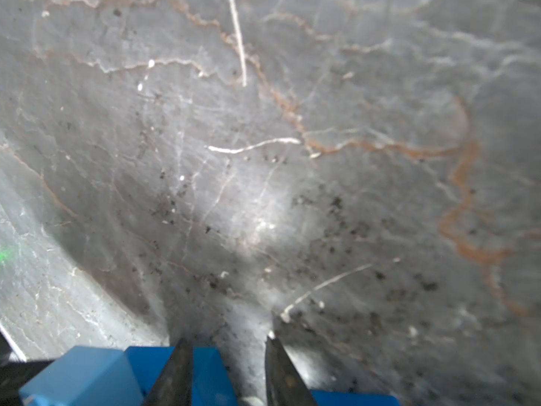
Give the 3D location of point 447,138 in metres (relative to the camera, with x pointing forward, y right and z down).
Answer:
(0.070, 0.043, -0.015)

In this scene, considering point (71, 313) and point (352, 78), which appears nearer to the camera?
point (352, 78)

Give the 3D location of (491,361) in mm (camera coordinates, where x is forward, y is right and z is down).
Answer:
(80, 61, 42)

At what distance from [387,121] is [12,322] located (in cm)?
30.6

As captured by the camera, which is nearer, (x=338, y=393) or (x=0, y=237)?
(x=338, y=393)

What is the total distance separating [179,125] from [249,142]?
29 millimetres

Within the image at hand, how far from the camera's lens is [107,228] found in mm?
117

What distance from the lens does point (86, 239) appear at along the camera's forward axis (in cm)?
12.4

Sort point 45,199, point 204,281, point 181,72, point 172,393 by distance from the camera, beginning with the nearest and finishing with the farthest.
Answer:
point 172,393, point 181,72, point 204,281, point 45,199

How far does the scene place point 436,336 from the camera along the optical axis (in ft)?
0.271

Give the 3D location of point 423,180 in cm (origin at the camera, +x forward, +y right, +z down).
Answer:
(7.4, 4.0, -0.5)

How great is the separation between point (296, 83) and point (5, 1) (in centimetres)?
14.5

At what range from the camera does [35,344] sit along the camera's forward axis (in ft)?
0.593

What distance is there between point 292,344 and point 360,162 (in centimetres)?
6.8

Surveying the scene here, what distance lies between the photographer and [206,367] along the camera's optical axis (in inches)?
3.95

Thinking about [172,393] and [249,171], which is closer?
[172,393]

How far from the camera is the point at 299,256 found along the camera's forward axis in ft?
0.293

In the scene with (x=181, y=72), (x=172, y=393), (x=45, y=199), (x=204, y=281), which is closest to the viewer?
(x=172, y=393)

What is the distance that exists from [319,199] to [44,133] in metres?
0.140

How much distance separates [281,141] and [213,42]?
1.46 inches

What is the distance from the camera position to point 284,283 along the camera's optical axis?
94 mm

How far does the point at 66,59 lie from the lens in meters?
0.099

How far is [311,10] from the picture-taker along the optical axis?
0.071 metres
